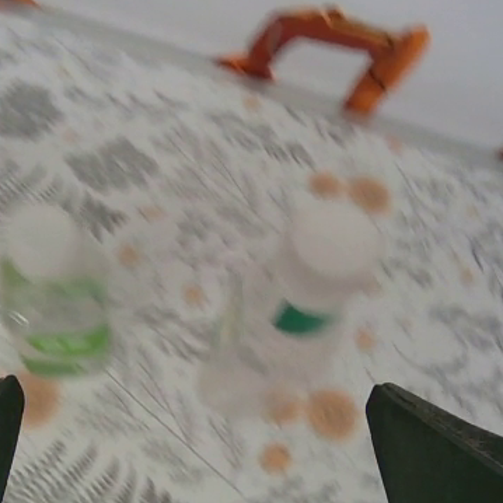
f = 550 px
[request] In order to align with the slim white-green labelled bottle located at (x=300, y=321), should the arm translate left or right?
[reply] Right.
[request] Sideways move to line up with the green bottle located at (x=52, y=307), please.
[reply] Left 74 mm.
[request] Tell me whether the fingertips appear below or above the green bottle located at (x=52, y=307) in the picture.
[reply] Below.
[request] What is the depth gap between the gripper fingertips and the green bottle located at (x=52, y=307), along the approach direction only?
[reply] 105 mm.
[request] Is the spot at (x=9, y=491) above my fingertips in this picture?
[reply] No.
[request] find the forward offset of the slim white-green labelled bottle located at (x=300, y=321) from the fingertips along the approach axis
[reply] 79 mm.
